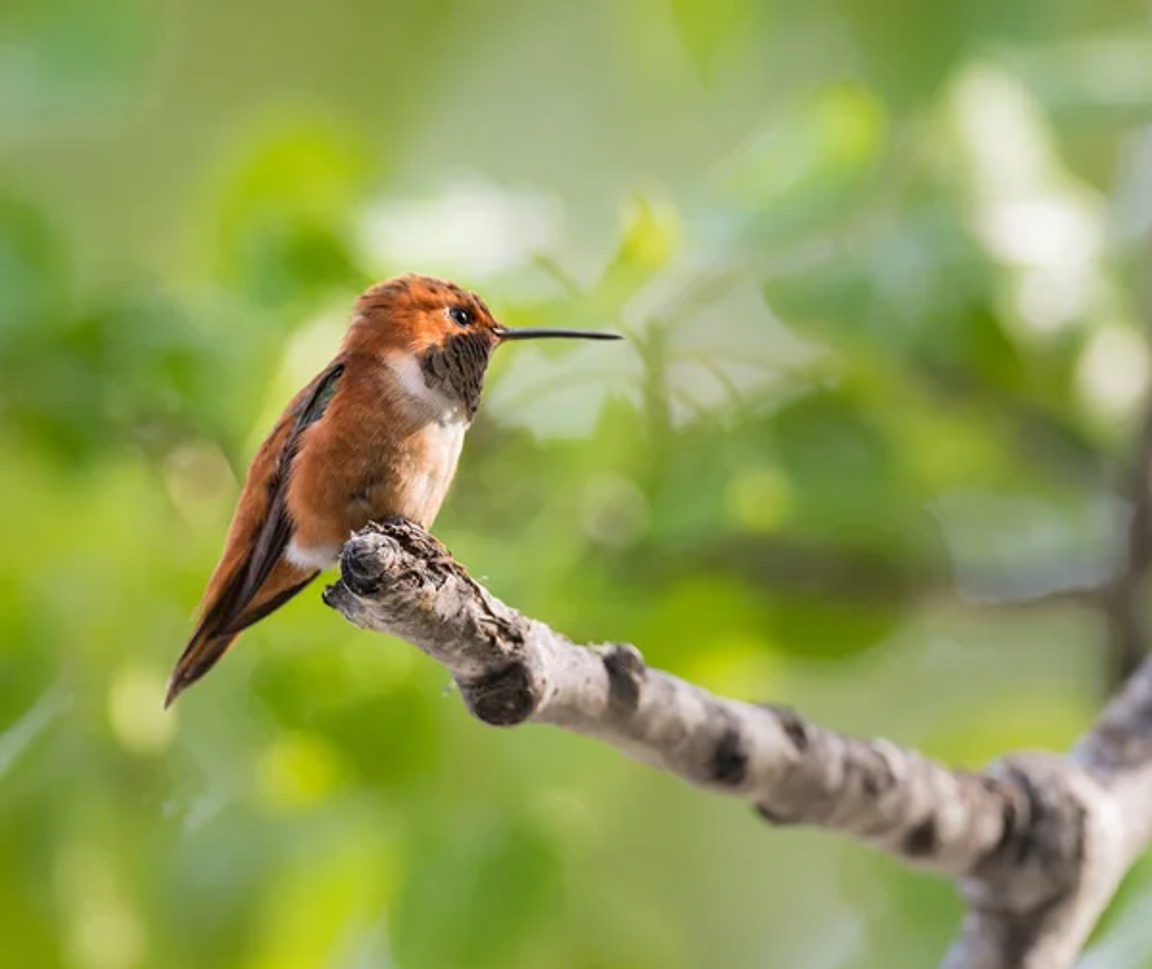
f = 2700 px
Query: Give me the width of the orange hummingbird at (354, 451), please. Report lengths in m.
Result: 0.026 metres
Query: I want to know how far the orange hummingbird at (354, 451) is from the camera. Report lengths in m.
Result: 0.374 metres
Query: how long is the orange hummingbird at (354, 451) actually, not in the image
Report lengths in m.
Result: 0.072 metres
